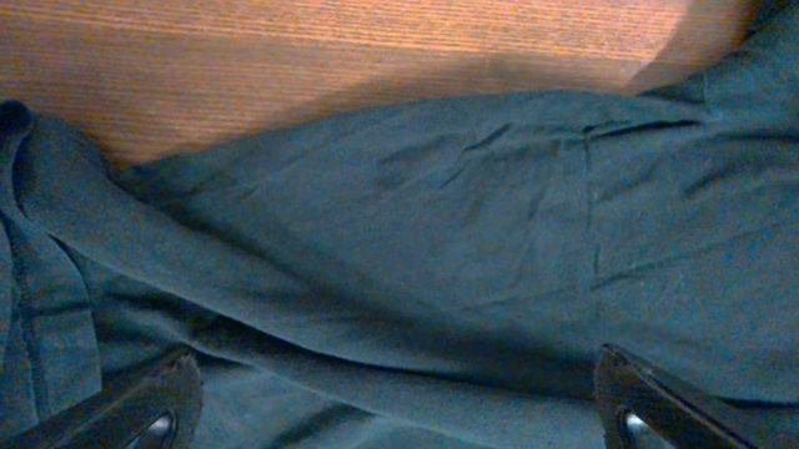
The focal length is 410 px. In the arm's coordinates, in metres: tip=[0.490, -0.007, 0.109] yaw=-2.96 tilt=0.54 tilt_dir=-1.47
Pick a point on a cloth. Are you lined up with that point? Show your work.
Cloth: pixel (395, 257)
Going straight down, the gripper lands at: (387, 308)
Offset right in the picture ≈ 0.004 m
Offset up in the picture ≈ 0.027 m
Picture right, in the arm's axes = (cos(yaw), sin(yaw)) = (cos(-2.96), sin(-2.96)) = (-0.984, -0.181)
Picture up, in the arm's axes = (-sin(yaw), cos(yaw)) = (0.181, -0.984)
Move = offset right * picture right + offset up * picture up = 0.004 * (-0.984, -0.181) + 0.027 * (0.181, -0.984) = (0.001, -0.027) m
Target = tip + move = (0.490, -0.007) + (0.001, -0.027) = (0.491, -0.034) m
Length of the move = sqrt(0.001^2 + (-0.027)^2) = 0.027 m
Lined up (within 0.02 m)? 0.027 >= 0.02, so no
